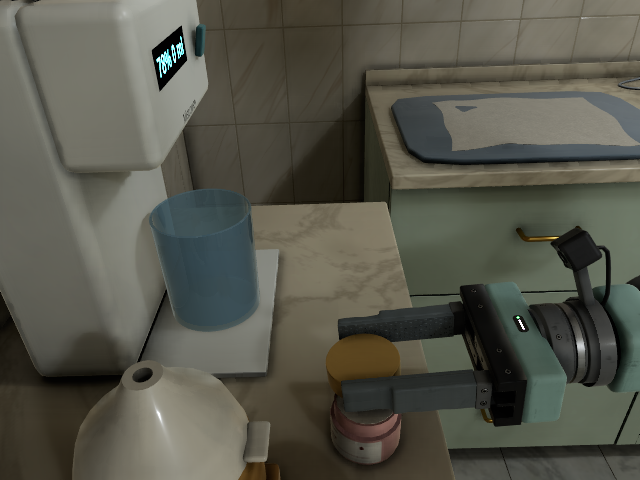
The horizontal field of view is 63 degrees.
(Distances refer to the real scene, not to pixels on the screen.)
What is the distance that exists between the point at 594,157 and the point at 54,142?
0.86 m

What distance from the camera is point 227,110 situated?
1396 millimetres

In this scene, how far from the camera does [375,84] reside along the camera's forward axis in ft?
4.42

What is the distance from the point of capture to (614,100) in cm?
115.3

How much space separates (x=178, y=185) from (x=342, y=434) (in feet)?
3.51

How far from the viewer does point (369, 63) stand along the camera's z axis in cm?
133.4

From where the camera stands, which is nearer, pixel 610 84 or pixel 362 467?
pixel 362 467

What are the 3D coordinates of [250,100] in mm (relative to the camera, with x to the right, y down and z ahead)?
(-185, -372, 1382)

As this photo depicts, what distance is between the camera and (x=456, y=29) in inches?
50.84

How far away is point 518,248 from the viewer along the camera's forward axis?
0.99 m

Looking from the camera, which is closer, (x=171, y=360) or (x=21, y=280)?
(x=21, y=280)

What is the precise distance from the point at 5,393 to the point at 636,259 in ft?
3.47

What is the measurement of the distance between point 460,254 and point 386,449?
0.64 m

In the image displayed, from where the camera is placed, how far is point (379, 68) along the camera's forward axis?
52.78 inches

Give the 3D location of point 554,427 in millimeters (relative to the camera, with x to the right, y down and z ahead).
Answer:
(578, 462, 1277)

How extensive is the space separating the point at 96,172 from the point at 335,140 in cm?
105.6

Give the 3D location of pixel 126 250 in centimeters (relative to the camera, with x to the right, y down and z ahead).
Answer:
(-18.6, 1.0, 49.9)

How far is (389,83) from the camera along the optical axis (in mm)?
1347

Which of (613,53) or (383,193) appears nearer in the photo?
(383,193)

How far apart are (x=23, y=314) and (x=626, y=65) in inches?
57.28

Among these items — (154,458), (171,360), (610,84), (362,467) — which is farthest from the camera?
(610,84)

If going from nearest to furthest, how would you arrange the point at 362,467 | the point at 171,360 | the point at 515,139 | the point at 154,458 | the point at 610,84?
the point at 154,458 < the point at 362,467 < the point at 171,360 < the point at 515,139 < the point at 610,84

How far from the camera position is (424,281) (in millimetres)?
1034
